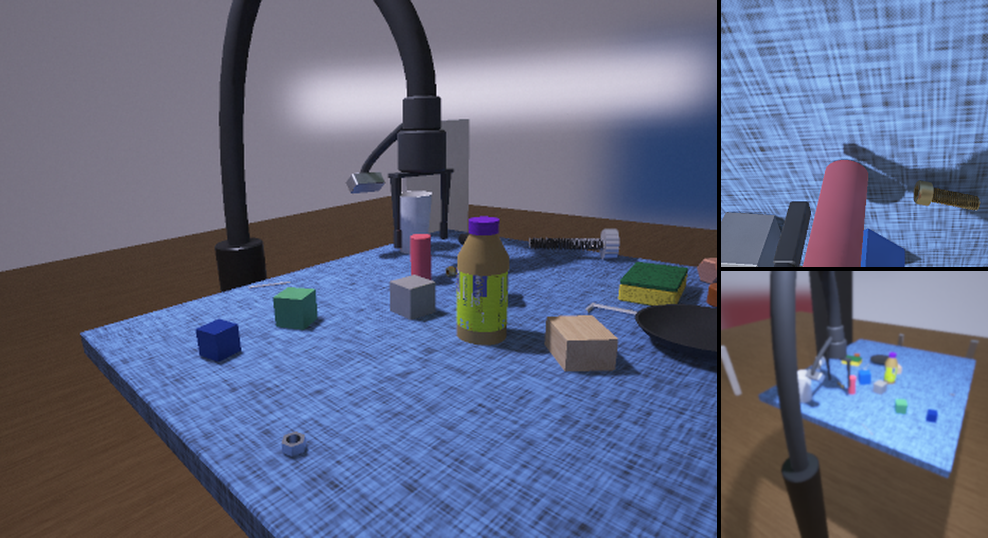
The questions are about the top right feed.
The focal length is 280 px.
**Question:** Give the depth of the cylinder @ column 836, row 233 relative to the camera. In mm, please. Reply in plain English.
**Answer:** The camera is 146 millimetres from the cylinder @ column 836, row 233.

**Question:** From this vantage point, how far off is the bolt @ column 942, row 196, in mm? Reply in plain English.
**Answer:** The depth is 182 millimetres.

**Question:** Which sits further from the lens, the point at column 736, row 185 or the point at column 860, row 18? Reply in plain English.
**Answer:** The point at column 736, row 185 sits farther back.

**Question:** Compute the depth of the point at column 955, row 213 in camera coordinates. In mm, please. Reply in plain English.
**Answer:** 212 millimetres, roughly.

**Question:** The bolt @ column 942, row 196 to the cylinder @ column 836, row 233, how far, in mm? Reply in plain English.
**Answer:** Roughly 76 millimetres.

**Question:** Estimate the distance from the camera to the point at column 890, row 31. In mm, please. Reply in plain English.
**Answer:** Maybe 121 millimetres.

